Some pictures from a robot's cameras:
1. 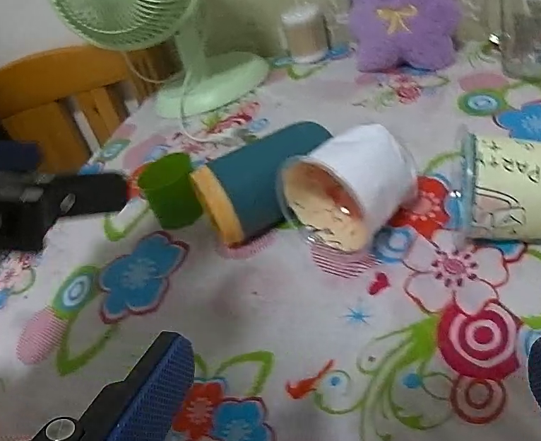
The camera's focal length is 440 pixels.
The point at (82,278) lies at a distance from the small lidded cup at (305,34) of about 42.1 centimeters.
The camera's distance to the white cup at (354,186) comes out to 24.7 centimeters.
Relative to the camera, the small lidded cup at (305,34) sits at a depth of 56.1 centimeters.
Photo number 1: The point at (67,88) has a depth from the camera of 78.5 centimeters.
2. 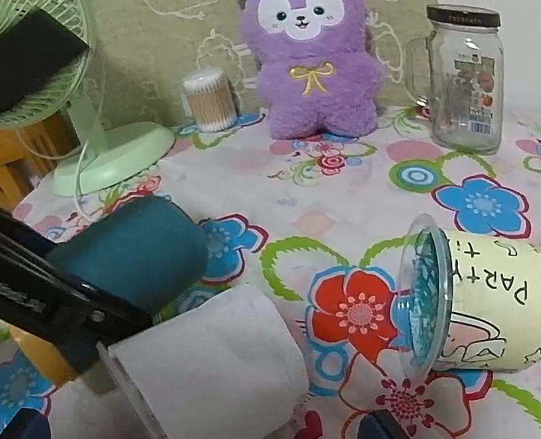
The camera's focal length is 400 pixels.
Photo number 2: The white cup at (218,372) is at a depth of 13.4 centimeters.
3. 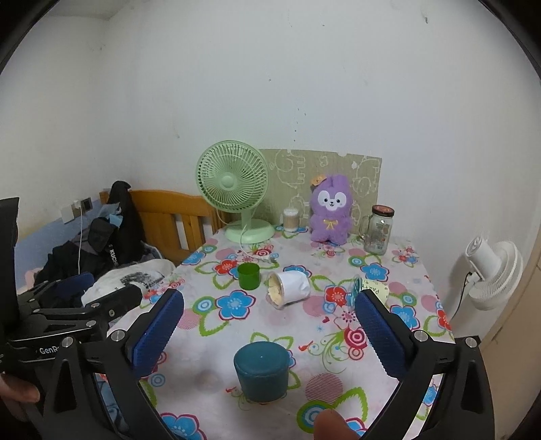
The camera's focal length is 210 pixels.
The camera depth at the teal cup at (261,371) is 18.8 centimeters.
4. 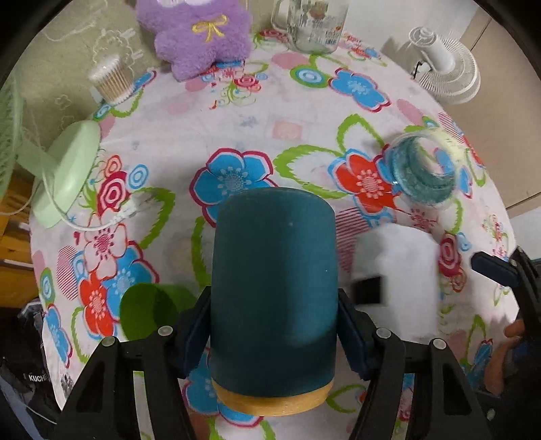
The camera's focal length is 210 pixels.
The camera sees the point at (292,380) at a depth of 7.2 centimeters.
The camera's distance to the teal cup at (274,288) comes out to 8.0 centimeters.
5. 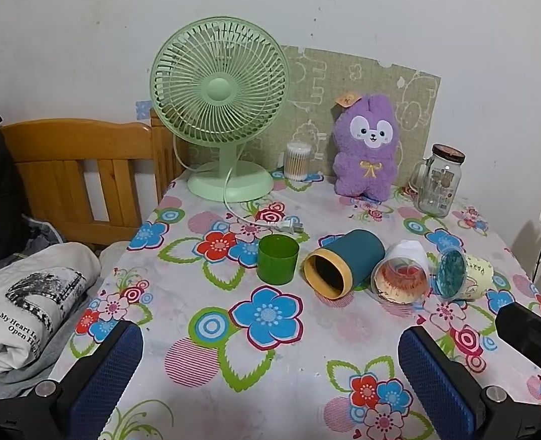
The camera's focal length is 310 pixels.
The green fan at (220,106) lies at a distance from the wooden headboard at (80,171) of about 52.2 centimeters.
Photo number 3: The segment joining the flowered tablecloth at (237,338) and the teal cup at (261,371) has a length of 17.1 centimeters.
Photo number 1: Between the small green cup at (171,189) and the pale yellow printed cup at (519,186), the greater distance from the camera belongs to the small green cup.
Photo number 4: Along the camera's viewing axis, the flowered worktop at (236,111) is 19.4 centimeters out.
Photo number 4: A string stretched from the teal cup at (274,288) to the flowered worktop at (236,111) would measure 19.7 centimeters.
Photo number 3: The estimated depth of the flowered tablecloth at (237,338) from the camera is 34.4 centimeters.
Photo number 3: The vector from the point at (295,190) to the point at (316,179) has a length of 9.5 centimeters.
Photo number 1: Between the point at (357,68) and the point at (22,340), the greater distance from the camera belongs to the point at (357,68).
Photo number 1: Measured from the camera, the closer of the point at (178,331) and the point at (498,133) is the point at (178,331).
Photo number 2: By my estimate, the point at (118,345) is 13.3 centimeters from the camera.
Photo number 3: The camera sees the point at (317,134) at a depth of 63.4 centimeters.
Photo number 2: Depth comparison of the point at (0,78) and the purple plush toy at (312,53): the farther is the purple plush toy at (312,53).
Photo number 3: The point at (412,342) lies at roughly 6.1 centimeters from the camera.
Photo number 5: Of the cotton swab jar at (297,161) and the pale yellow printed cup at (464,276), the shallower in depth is the pale yellow printed cup.
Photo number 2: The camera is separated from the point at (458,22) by 30.1 centimeters.
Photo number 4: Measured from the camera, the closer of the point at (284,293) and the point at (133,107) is the point at (284,293).
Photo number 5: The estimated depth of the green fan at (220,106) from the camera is 44.0 centimeters.
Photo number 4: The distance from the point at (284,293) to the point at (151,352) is 5.9 centimeters.
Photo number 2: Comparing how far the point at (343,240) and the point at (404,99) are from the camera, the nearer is the point at (343,240).
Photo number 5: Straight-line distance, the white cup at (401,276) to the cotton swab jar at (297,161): 36.1 centimeters.
